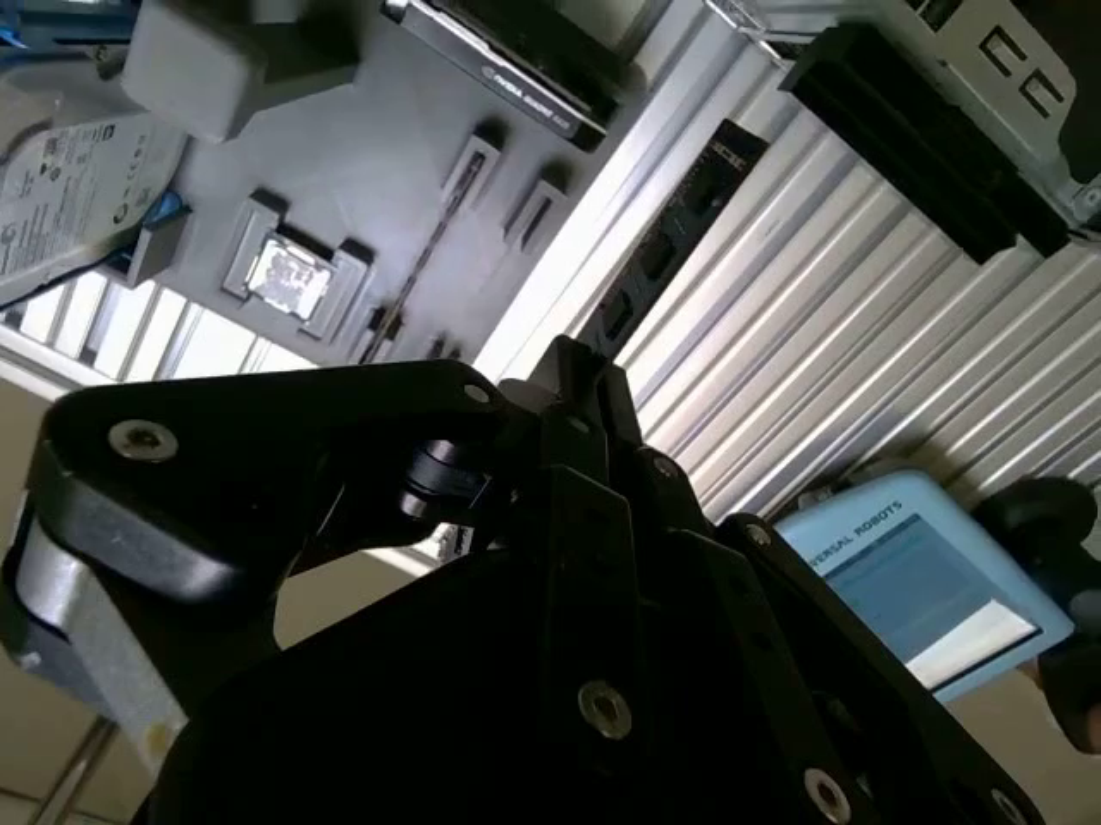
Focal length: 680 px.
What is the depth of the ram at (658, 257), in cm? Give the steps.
Physical size ≈ 5.5 cm
Edges: (597, 348), (746, 131)
Size in pixels = √((746 − 597)² + (348 − 131)²) = 263 px
Distance = focal length × physical size ÷ size in pixels = 680 × 5.5 ÷ 263 = 14.2 cm
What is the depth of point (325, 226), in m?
0.338
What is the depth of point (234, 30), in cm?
18.8
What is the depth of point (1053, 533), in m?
0.425
